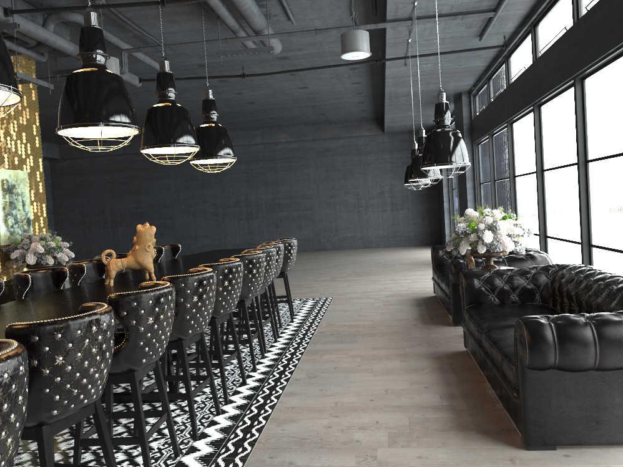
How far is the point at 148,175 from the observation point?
19.7 meters

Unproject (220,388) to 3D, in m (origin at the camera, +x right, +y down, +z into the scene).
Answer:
(-0.77, 1.31, 4.71)

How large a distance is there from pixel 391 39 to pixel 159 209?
44.9ft

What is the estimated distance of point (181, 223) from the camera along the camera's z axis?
1965 cm

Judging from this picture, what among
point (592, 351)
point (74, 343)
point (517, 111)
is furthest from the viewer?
point (517, 111)

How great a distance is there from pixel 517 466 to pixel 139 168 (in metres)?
18.6

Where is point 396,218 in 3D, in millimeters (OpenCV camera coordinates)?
(2858, -507, 18682)

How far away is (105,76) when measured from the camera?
13.6 feet

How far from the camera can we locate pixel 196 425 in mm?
3677

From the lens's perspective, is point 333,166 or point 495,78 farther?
point 333,166

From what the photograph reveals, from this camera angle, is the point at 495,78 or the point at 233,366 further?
the point at 495,78

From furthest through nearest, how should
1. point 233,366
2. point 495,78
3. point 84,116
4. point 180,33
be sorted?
point 495,78
point 180,33
point 233,366
point 84,116

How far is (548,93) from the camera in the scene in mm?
6562

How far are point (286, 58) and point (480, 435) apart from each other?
27.8ft

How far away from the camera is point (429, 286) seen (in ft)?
31.5

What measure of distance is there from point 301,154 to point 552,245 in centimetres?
1273

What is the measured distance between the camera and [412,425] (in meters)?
3.68

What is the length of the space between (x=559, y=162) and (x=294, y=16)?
428cm

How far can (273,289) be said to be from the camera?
6.86m

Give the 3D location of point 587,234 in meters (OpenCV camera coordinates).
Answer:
(2.87, 0.01, 5.75)

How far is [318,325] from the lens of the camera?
699 centimetres

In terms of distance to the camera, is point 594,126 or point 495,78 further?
point 495,78

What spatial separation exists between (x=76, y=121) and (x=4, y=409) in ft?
9.27
